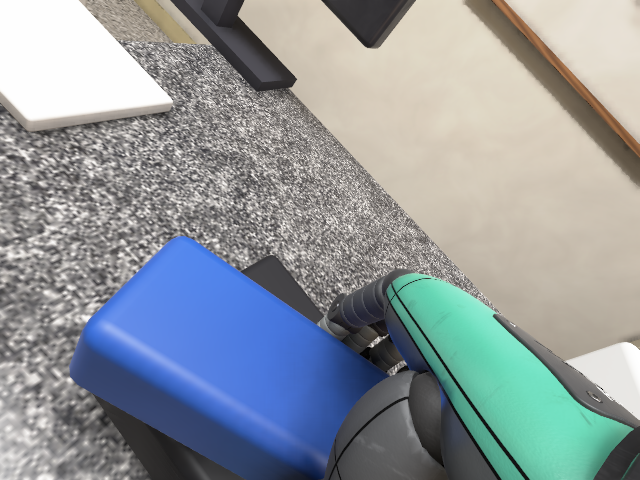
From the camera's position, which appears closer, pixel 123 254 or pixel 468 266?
pixel 123 254

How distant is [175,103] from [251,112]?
12.8cm

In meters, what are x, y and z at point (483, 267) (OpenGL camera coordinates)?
(1.032, -0.174, -2.191)

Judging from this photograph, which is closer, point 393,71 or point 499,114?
point 499,114

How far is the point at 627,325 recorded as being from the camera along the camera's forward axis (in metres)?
1.96

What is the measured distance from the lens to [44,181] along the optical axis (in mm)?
288

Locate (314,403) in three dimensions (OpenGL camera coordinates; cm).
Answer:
(-0.2, -6.5, -13.9)

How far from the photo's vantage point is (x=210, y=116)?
0.47 m

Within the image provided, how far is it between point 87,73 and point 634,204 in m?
2.26

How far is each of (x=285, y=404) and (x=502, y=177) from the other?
2.11 metres

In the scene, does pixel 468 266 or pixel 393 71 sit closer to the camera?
pixel 393 71

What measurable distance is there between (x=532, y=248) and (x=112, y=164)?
2.21 metres

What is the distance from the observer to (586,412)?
0.07 meters

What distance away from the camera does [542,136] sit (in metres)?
1.77

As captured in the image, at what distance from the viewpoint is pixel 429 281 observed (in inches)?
4.88

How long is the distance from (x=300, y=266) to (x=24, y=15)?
0.39m

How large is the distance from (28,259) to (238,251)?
0.565ft

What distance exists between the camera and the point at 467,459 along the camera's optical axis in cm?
7.1

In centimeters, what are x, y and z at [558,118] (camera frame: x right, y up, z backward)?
(117.6, 59.9, -171.1)

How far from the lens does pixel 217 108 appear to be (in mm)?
495

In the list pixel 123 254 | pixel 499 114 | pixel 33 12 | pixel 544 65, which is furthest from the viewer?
pixel 499 114

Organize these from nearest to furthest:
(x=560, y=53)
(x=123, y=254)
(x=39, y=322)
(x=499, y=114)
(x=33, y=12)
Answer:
(x=39, y=322), (x=123, y=254), (x=33, y=12), (x=560, y=53), (x=499, y=114)

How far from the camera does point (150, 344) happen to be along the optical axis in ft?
0.38
